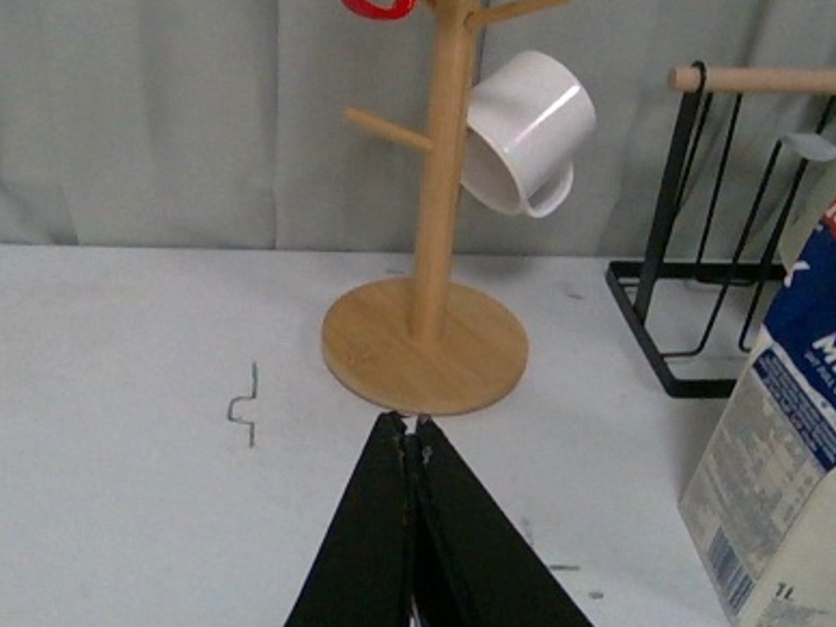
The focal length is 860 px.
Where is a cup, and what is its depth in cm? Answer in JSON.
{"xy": [533, 117], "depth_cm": 46.0}
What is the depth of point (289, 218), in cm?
60.6
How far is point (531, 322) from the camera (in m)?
0.564
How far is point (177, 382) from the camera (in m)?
0.507
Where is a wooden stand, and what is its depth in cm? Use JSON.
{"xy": [419, 343], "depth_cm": 51.9}
